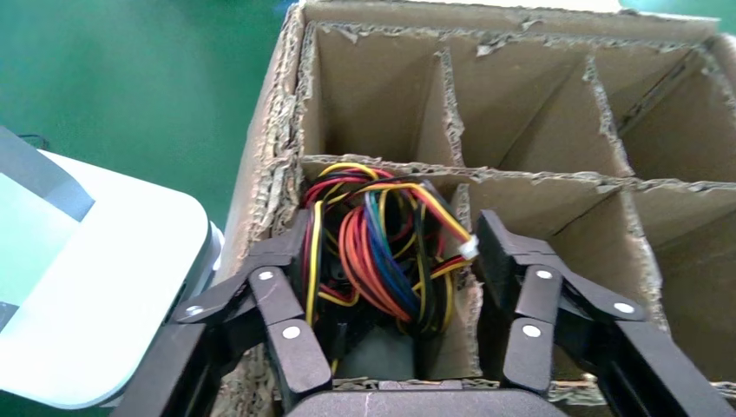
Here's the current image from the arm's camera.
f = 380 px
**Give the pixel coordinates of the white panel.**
(95, 279)

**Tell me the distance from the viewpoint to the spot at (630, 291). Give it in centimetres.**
17.8

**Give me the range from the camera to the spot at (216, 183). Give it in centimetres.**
112.5

